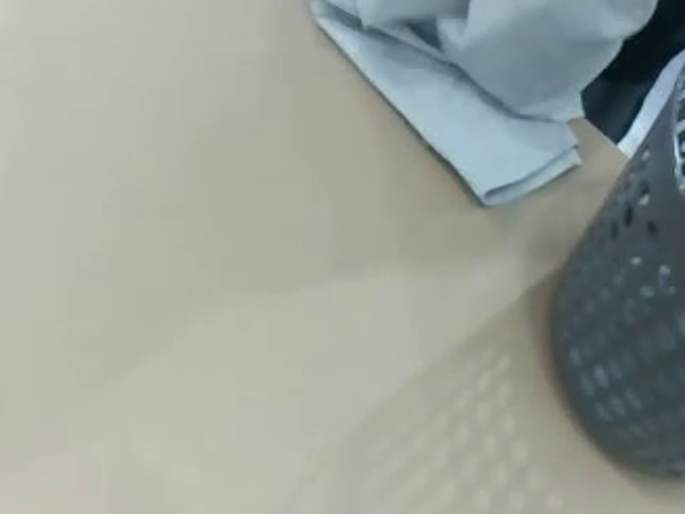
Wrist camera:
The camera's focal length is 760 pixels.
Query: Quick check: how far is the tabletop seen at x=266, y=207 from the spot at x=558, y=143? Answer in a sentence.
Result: In the real scene, the tabletop seen at x=266, y=207 and the spot at x=558, y=143 are separated by 237 millimetres, point to point.
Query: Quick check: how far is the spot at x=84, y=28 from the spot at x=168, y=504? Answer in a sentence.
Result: In the real scene, the spot at x=84, y=28 and the spot at x=168, y=504 are separated by 362 millimetres, point to point.
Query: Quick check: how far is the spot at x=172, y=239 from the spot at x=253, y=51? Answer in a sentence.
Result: In the real scene, the spot at x=172, y=239 and the spot at x=253, y=51 are separated by 169 millimetres, point to point.
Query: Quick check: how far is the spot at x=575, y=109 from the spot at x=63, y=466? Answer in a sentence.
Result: In the real scene, the spot at x=575, y=109 and the spot at x=63, y=466 are separated by 451 millimetres, point to point.
